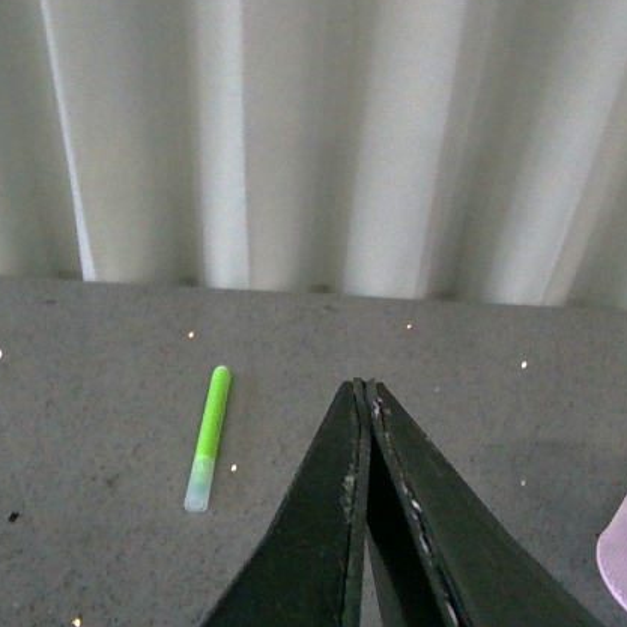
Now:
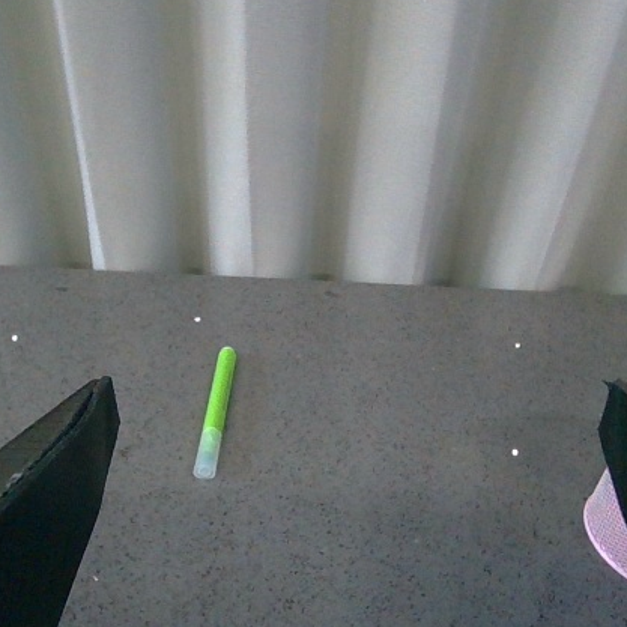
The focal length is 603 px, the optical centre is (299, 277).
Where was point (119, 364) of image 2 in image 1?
[108, 384]
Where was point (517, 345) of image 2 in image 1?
[524, 364]
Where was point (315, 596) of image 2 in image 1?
out of view
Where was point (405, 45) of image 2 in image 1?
[410, 51]
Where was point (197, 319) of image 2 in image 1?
[191, 335]
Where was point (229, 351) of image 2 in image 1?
[223, 370]
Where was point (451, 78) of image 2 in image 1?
[458, 86]
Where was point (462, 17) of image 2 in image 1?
[470, 22]
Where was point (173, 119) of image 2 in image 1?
[166, 125]
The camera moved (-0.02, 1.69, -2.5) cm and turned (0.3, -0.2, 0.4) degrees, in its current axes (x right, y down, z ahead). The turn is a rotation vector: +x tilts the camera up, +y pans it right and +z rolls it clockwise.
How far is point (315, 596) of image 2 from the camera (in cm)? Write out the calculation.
Same point in image 1: out of view, so can't triangulate
Estimated depth ≈ 35.9 cm
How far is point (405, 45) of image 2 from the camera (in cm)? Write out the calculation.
Same point in image 1: (410, 51)
Lens distortion: small
Corrected for the turn = (410, 51) rotated by (-0.3, 0.2, -0.4) degrees = (410, 54)
Parallax in y = 54 - 45 = 9 px, too small to triangulate
Estimated depth ≈ 52.0 cm
